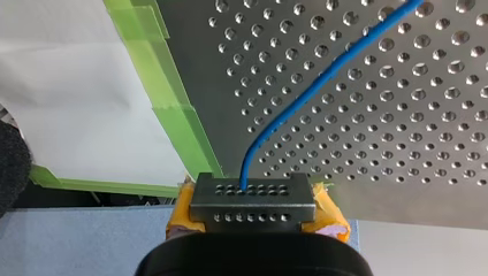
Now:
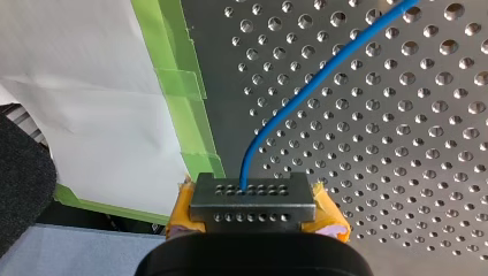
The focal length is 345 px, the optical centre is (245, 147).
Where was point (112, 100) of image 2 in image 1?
[69, 58]
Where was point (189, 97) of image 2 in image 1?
[150, 39]
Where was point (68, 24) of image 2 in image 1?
out of view
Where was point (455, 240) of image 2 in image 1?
[452, 167]
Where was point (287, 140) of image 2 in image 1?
[263, 76]
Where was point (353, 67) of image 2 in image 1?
out of view
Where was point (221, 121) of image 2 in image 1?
[189, 64]
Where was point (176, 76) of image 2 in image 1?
[132, 14]
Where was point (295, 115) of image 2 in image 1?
[268, 44]
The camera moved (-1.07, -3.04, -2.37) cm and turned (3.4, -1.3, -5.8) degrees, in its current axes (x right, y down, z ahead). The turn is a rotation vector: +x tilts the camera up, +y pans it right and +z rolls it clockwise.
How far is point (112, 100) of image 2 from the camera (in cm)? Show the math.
Match in image 1: (69, 58)
Lens distortion: small
With the camera's turn undone = (69, 58) rotated by (-3.4, 1.3, 5.8) degrees = (90, 64)
Shift in y = 64 - 100 = -36 px
Pixels from centre = 64 - 147 = -83 px
Depth = (focal length · move down - pixels from centre · move ahead) / shift = (345 · (-3.04) - (-83) · (-2.37)) / (-36) = (-1048.8 - 196.71) / (-36) = -1245.51 / (-36) = 34.6 cm
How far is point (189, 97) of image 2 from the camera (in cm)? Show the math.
Match in image 1: (150, 39)
Lens distortion: small
With the camera's turn undone = (150, 39) rotated by (-3.4, 1.3, 5.8) degrees = (170, 53)
Shift in y = 53 - 97 = -44 px
Pixels from centre = 53 - 147 = -94 px
Depth = (focal length · move down - pixels from centre · move ahead) / shift = (345 · (-3.04) - (-94) · (-2.37)) / (-44) = (-1048.8 - 222.78) / (-44) = -1271.58 / (-44) = 28.9 cm
